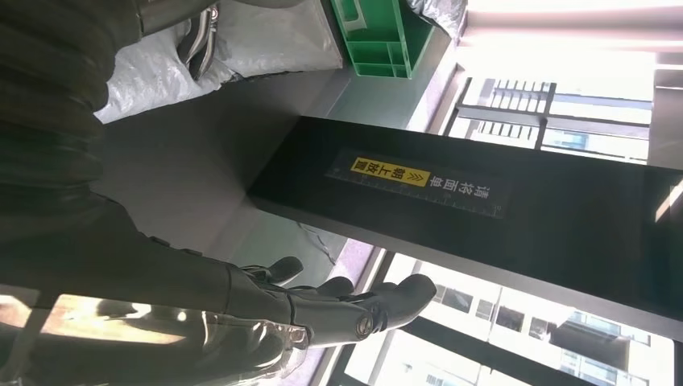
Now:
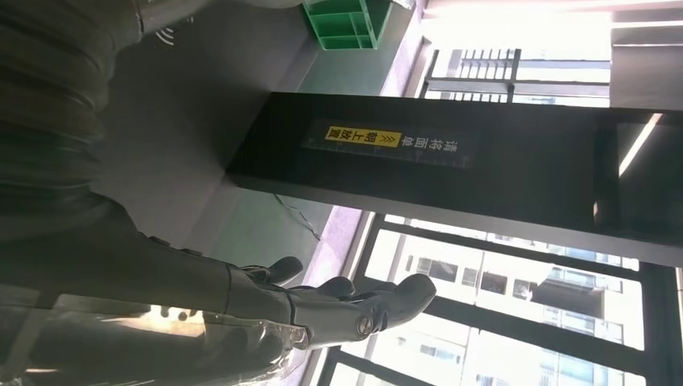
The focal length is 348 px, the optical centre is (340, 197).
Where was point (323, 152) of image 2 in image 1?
[347, 184]
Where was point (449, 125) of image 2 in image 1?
[482, 169]
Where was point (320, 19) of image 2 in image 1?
[356, 46]
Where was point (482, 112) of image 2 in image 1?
[518, 159]
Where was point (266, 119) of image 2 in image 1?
[293, 143]
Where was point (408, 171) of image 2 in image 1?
[434, 214]
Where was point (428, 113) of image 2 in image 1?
[461, 155]
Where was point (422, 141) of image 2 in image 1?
[452, 184]
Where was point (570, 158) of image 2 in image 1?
[613, 220]
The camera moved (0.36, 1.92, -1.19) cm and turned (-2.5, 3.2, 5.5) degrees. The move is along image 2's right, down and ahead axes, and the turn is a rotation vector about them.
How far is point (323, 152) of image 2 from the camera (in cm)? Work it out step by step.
In image 1: (347, 184)
Lens distortion: small
With the camera's turn undone = (347, 184) rotated by (2.5, -3.2, -5.5) degrees = (326, 169)
Shift in y = 169 - 152 = 17 px
Pixels from centre = 169 - 197 = -28 px
Depth = (focal length * move down - pixels from centre * move ahead) / shift = (348 * 1.92 - (-28) * (-1.19)) / 17 = (668.16 - 33.32) / 17 = 634.84 / 17 = 37.3 cm
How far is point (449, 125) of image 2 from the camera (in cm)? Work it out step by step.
In image 1: (482, 169)
Lens distortion: small
With the camera's turn undone = (482, 169) rotated by (2.5, -3.2, -5.5) degrees = (457, 142)
Shift in y = 142 - 125 = 17 px
Pixels from centre = 142 - 197 = -55 px
Depth = (focal length * move down - pixels from centre * move ahead) / shift = (348 * 1.92 - (-55) * (-1.19)) / 17 = (668.16 - 65.45) / 17 = 602.71 / 17 = 35.5 cm
